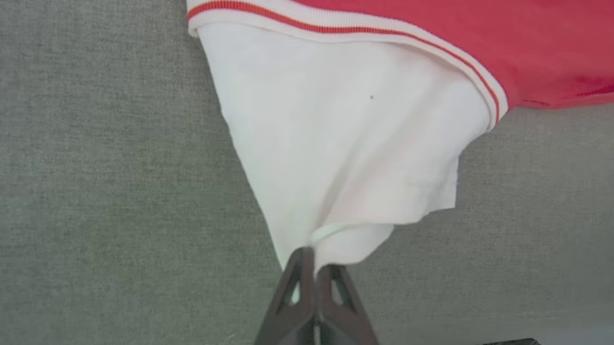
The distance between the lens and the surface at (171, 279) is 0.162 metres.
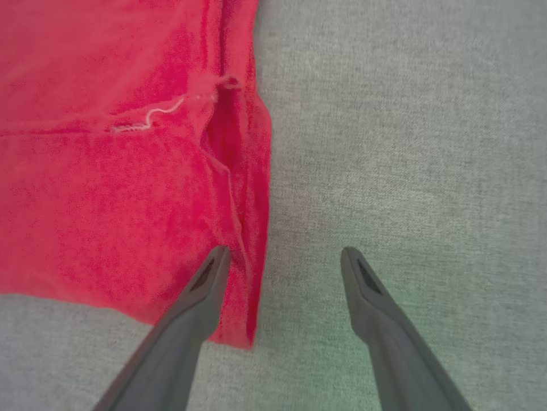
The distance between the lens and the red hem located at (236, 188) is 0.129 metres.
